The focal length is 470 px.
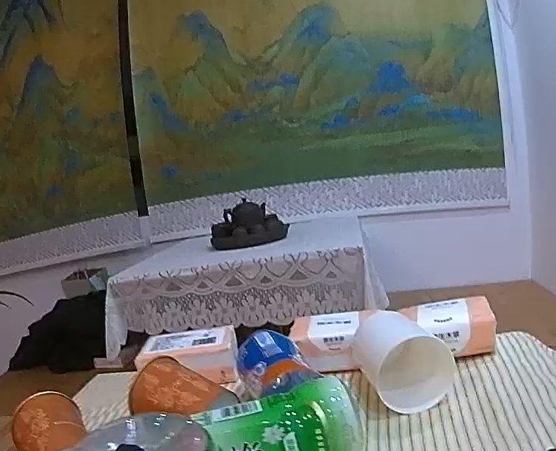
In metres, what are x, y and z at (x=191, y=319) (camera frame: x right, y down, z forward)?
(-0.236, 0.246, 1.241)

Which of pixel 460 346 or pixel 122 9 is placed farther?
pixel 122 9

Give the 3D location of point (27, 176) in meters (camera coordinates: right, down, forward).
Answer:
(-1.185, -0.280, 2.004)

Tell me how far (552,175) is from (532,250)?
1.262 feet

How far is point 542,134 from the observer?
60.82 inches

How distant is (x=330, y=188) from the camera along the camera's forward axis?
6.080 feet

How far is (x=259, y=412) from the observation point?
31.6 centimetres

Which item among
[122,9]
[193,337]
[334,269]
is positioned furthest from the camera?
[122,9]

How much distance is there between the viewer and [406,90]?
5.781 ft

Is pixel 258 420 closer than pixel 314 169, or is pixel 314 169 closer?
pixel 258 420

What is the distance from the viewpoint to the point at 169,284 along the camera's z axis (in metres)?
1.242

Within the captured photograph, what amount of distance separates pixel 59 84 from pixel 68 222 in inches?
24.99

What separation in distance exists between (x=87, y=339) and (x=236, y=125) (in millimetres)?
988

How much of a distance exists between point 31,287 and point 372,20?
1930mm

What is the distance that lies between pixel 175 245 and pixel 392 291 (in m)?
0.886

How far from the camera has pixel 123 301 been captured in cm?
127.1

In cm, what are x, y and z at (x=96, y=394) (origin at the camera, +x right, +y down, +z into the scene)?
(-23.1, 19.7, 52.5)

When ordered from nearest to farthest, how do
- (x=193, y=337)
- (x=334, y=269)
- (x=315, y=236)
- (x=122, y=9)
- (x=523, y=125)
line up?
(x=193, y=337) → (x=334, y=269) → (x=315, y=236) → (x=523, y=125) → (x=122, y=9)

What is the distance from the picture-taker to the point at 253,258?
122.8 cm

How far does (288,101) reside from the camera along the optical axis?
183.2 centimetres

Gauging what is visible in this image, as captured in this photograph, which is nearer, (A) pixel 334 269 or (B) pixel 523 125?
(A) pixel 334 269

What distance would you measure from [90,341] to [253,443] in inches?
53.58

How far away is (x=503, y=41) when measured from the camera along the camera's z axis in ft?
5.494
